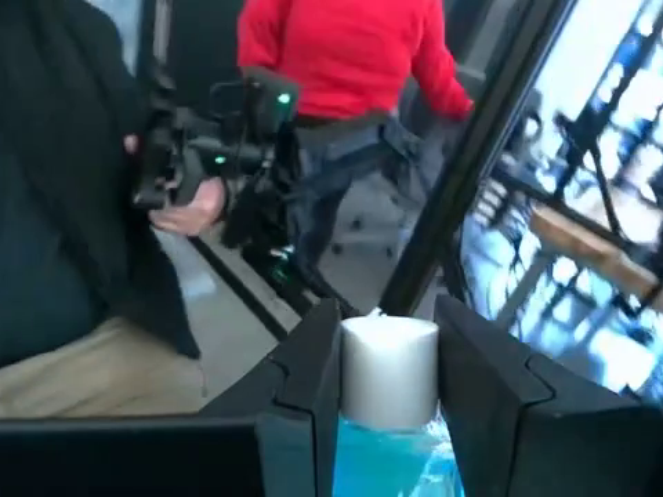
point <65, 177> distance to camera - 622 mm.
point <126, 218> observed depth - 711 mm.
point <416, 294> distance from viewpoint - 501 mm.
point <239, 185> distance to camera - 589 mm.
